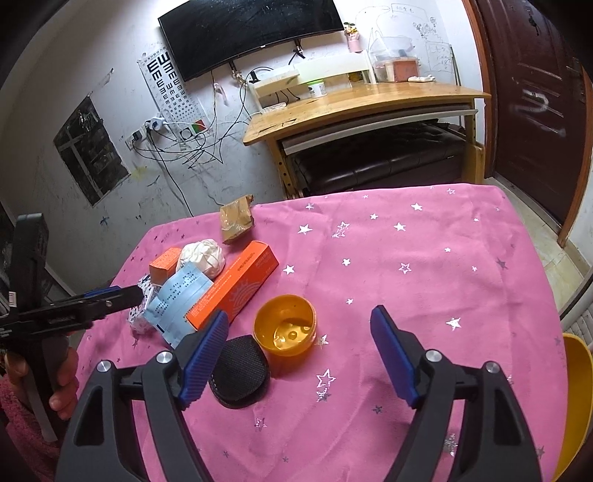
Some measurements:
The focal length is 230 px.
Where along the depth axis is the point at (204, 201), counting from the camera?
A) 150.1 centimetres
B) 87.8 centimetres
A

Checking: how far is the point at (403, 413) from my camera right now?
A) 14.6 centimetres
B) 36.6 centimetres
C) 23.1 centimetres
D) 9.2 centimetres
D

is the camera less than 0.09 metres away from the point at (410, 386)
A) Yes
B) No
A

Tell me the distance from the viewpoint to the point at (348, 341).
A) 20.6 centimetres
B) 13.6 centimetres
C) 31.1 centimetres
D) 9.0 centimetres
B

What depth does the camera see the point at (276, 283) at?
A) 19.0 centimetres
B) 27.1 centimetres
A

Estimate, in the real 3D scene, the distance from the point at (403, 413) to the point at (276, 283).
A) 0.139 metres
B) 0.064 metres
A

